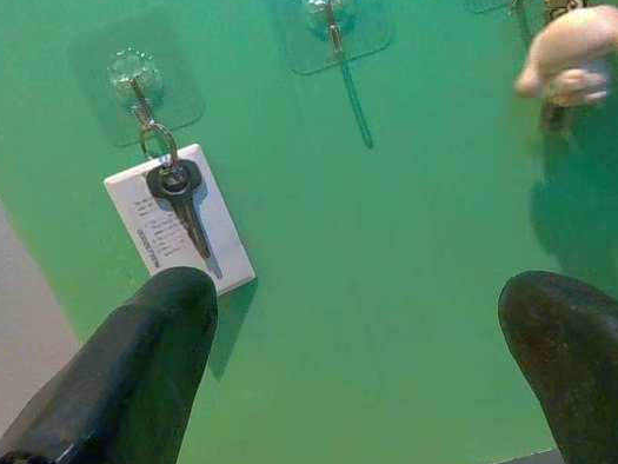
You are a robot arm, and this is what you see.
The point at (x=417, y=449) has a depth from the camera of 32 cm.
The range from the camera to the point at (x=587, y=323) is 7 cm.
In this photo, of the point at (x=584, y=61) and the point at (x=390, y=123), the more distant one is the point at (x=390, y=123).
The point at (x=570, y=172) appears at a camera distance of 25 cm.
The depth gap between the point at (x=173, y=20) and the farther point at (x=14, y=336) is 6 cm.
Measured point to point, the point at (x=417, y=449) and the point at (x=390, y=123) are 22 cm apart.
